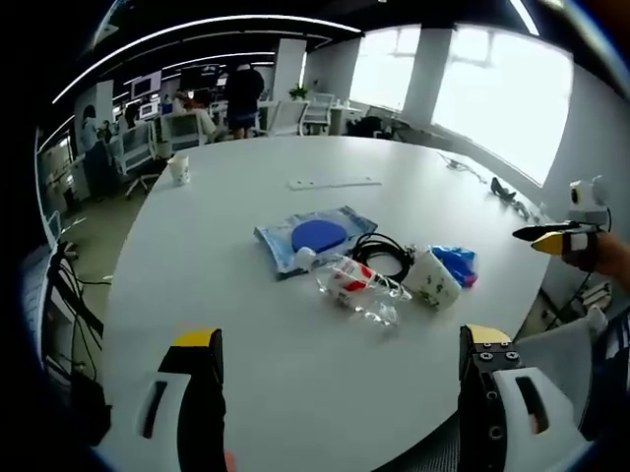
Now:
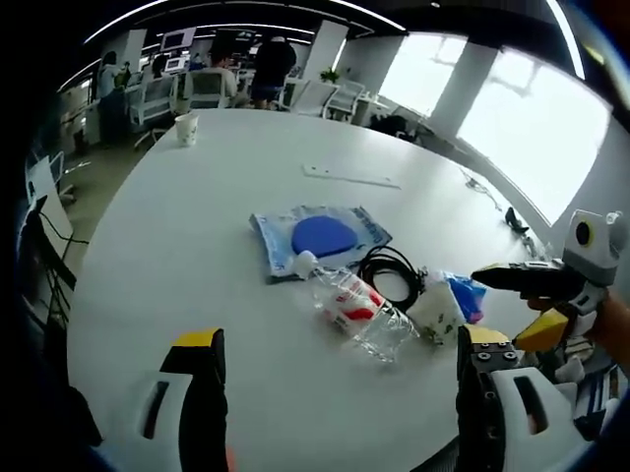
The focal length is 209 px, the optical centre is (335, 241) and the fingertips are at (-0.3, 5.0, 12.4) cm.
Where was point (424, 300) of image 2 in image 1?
[415, 270]
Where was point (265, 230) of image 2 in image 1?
[268, 239]
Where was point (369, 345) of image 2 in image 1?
[370, 313]
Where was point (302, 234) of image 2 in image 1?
[299, 237]
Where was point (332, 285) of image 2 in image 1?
[329, 269]
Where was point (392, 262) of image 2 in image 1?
[381, 245]
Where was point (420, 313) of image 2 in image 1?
[412, 280]
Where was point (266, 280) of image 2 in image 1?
[276, 278]
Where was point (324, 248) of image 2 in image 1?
[319, 244]
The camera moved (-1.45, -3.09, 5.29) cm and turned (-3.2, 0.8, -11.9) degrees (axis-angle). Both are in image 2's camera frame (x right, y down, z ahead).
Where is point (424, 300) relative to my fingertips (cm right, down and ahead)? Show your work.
Same point in image 1: (415, 270)
Lens distortion: too large to triangulate
Depth ≈ 26.4 cm
Right of the camera ≈ 12.4 cm
Down from the camera ≈ 8.1 cm
From the fingertips = (right, down, depth) - fingertips = (12.4, 8.1, 26.4) - (-0.3, 5.0, 12.4) = (12.7, 3.1, 14.0) cm
If I closed now, would that point be between the fingertips? no
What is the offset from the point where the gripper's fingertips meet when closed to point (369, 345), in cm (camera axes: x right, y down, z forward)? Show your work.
Same point in image 1: (370, 313)
Lens distortion: too large to triangulate
Depth ≈ 22.4 cm
Right of the camera ≈ 4.1 cm
Down from the camera ≈ 12.3 cm
From the fingertips = (right, down, depth) - fingertips = (4.1, 12.3, 22.4) - (-0.3, 5.0, 12.4) = (4.4, 7.3, 10.0) cm
If I closed now, would that point be between the fingertips? no
